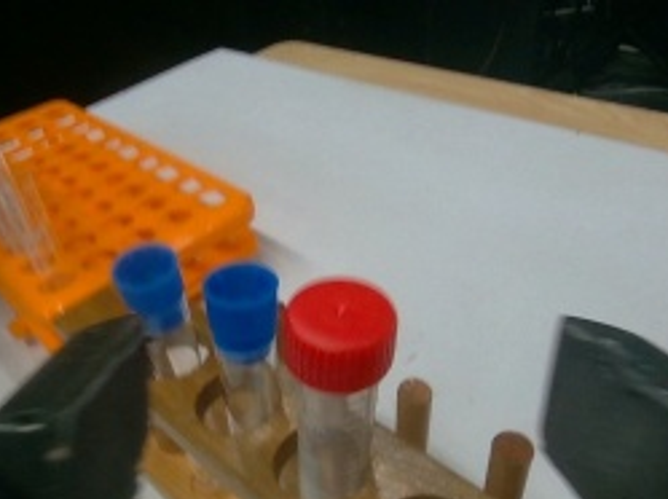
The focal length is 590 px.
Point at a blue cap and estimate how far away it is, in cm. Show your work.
Location: (240, 288)
Edge pixels: (241, 264), (241, 360)
Apparent span = 360 - 264 = 96 px
Actual span ~ 2.1 cm
Depth = focal length * actual span / apparent span = 590 * 2.1 / 96 = 12.9 cm
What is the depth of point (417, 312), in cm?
29.3
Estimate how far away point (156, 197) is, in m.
0.320
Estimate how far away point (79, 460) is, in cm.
6.6
